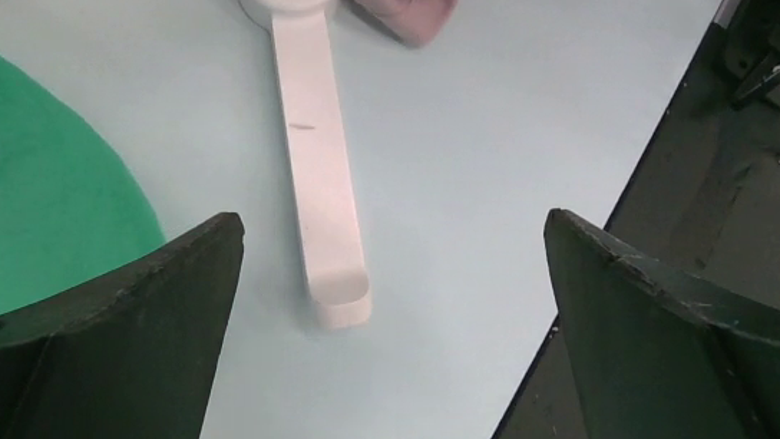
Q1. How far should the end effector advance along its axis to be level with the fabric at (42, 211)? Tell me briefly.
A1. About 58 millimetres.

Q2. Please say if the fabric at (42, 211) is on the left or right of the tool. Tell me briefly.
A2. Hmm, left.

